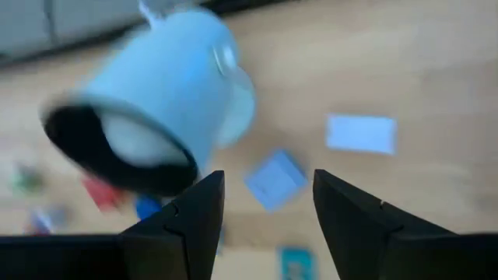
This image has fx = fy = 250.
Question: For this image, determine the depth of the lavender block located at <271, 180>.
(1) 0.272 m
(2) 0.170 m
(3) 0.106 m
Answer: 1

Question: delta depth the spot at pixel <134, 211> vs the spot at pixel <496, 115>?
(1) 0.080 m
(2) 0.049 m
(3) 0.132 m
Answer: 3

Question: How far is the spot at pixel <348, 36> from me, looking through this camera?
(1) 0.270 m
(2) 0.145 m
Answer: 1

